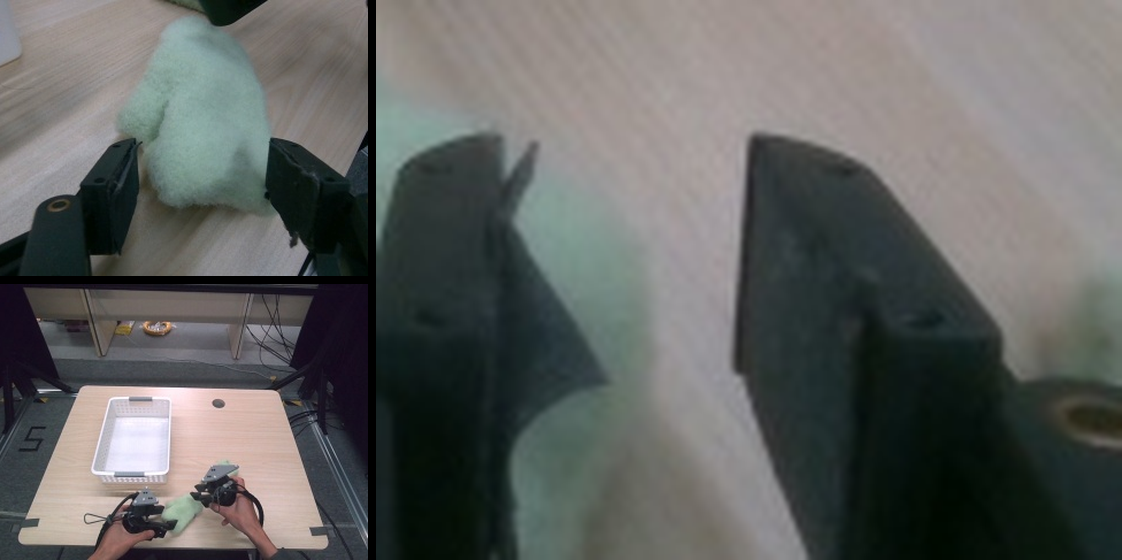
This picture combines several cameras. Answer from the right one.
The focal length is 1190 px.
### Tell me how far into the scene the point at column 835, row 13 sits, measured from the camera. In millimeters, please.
Looks like 164 mm.

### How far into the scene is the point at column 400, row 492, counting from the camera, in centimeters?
Estimated at 7.0 cm.

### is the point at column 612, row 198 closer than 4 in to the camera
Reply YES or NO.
NO

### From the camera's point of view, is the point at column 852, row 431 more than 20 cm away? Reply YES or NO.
NO

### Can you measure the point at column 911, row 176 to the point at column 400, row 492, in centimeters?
My estimate is 9.9 cm.

